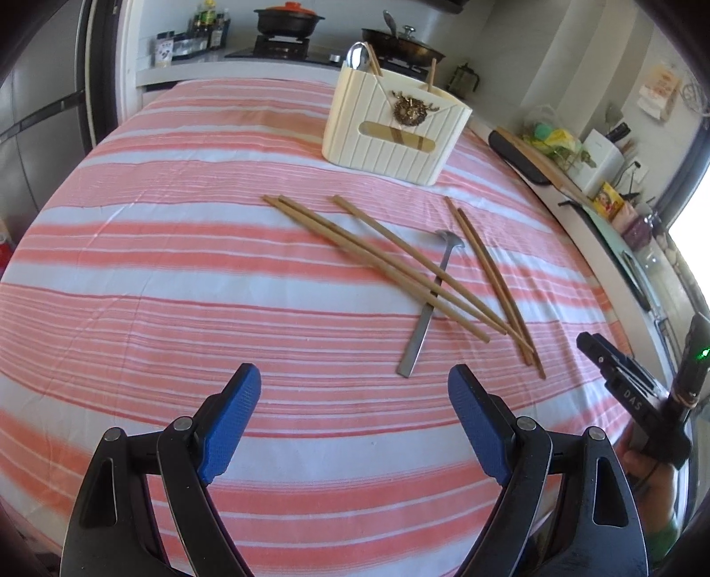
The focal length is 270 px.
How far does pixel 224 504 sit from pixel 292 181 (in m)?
0.282

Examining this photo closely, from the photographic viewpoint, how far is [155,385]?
12.2 centimetres

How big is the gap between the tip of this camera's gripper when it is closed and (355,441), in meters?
0.049

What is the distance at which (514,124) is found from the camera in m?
0.769

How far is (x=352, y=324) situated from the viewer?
7.33 inches

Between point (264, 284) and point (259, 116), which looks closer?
point (264, 284)

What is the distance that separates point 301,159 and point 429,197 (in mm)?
166

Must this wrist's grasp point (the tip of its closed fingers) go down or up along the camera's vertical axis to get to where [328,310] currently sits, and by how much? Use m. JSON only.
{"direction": "up", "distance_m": 0.023}

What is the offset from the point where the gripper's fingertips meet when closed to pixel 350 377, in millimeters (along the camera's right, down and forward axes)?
(-1, 16, 33)

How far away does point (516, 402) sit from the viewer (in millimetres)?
180

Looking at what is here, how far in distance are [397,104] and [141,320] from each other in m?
0.311

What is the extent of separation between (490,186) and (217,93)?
1.887 ft

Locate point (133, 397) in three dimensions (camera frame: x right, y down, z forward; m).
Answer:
(-0.126, 0.060, 0.112)

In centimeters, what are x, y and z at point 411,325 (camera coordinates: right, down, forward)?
(4.4, 2.3, 19.9)

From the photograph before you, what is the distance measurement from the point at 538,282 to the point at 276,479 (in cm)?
34.7

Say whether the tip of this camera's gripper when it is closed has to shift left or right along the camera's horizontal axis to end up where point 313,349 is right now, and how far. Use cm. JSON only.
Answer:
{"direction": "left", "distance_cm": 2.4}

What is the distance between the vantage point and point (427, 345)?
0.631 feet

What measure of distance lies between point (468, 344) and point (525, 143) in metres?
0.759

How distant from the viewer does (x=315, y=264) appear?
8.23 inches

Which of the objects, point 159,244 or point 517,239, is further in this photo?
point 517,239

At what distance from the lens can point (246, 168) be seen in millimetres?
260

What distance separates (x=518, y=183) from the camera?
53.3 cm

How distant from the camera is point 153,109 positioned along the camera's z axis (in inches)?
12.68

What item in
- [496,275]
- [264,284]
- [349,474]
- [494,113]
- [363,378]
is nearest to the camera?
[349,474]

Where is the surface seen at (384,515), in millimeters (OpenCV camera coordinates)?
(18, 121, 113)

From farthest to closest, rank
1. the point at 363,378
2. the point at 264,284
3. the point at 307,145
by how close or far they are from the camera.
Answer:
the point at 307,145, the point at 264,284, the point at 363,378

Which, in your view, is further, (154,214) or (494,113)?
(494,113)
